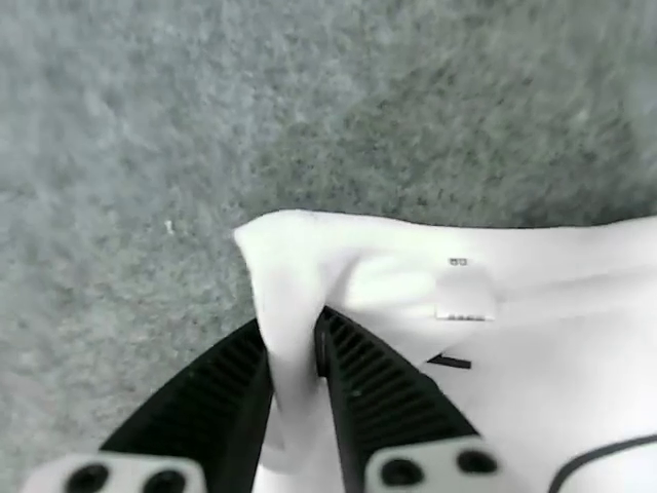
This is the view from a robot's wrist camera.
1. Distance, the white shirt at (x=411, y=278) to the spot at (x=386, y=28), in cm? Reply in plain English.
That's roughly 6 centimetres.
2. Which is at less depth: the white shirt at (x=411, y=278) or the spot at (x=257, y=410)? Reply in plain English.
the spot at (x=257, y=410)
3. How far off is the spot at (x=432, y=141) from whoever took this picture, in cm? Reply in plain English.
Its depth is about 12 centimetres.
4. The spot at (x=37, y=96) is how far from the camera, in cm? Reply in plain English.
The depth is 11 centimetres.
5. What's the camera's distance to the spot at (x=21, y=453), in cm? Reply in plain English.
Approximately 14 centimetres.
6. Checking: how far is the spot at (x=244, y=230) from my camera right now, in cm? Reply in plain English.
Approximately 12 centimetres.
